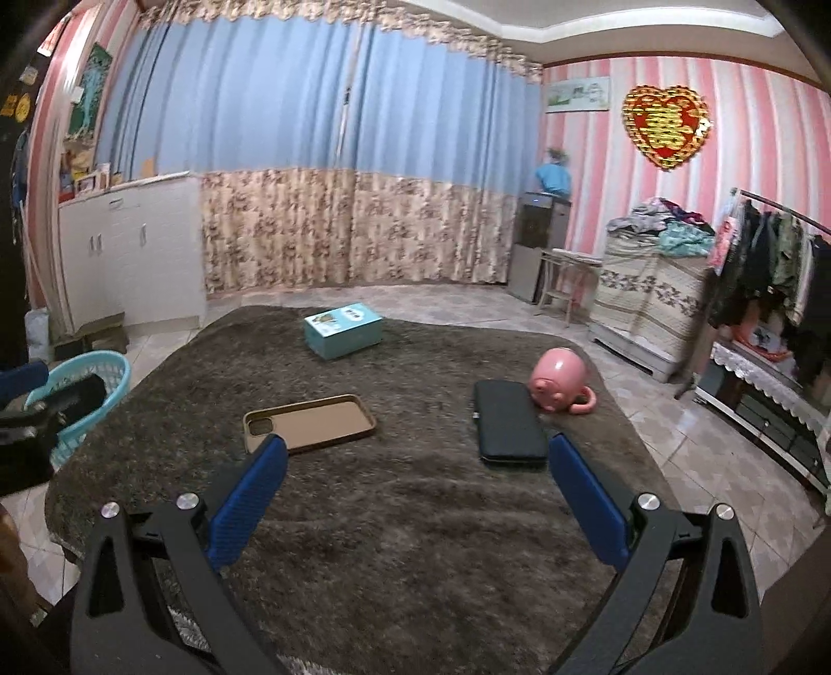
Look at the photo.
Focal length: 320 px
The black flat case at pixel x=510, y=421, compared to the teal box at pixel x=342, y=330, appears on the right side in the image.
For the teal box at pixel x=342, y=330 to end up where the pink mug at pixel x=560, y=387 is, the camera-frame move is 12.1 inches to the right, 3.1 inches down and 3.2 inches back.
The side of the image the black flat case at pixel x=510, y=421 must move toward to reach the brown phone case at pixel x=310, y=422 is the left.
